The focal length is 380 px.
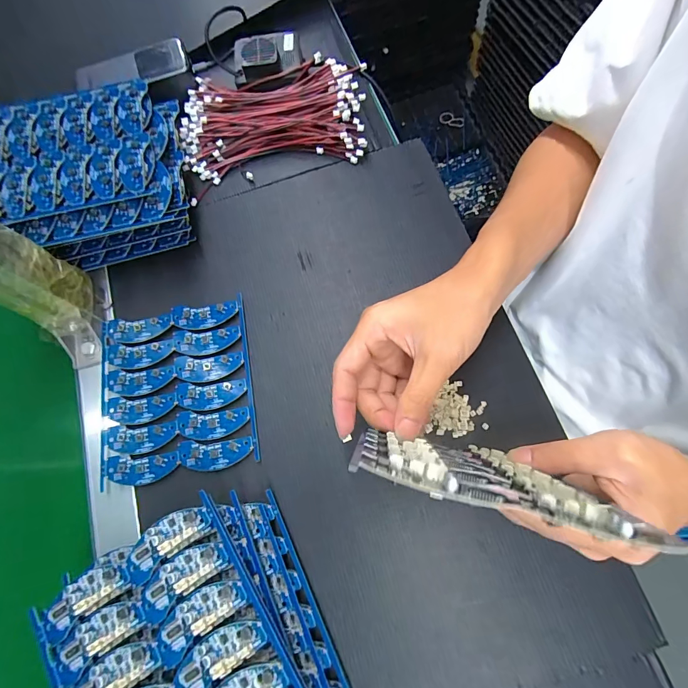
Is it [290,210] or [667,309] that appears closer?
[667,309]

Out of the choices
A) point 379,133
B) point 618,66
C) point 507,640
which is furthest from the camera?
point 379,133

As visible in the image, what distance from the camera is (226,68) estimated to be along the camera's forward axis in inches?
17.19

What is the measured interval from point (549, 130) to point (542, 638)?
0.405 m

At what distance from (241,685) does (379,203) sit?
0.411m

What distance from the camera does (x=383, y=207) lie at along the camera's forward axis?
1.327 ft

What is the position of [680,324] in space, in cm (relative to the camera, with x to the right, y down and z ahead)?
(26.7, -1.6, 30.1)

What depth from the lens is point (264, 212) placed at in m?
0.406

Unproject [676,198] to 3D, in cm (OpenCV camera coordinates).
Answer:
(21.7, -9.5, 24.7)

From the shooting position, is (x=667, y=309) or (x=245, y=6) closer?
(x=667, y=309)

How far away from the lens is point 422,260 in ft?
1.250

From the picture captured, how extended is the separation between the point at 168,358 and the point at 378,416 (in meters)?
0.217

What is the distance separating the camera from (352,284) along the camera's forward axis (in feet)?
1.245

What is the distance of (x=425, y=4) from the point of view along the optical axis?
104.1 centimetres

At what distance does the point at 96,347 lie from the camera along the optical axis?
1.205 ft

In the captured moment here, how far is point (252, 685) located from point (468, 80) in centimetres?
155.0

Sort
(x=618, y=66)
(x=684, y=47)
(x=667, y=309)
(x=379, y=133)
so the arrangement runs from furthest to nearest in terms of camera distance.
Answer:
(x=379, y=133) > (x=667, y=309) > (x=618, y=66) > (x=684, y=47)

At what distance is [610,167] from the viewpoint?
0.268m

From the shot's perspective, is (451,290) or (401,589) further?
(401,589)

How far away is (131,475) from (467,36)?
144.6 centimetres

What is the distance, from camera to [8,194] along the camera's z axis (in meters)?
0.326

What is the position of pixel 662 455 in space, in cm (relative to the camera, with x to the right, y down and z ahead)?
(18.0, 6.3, 21.4)

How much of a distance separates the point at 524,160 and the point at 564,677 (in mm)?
400
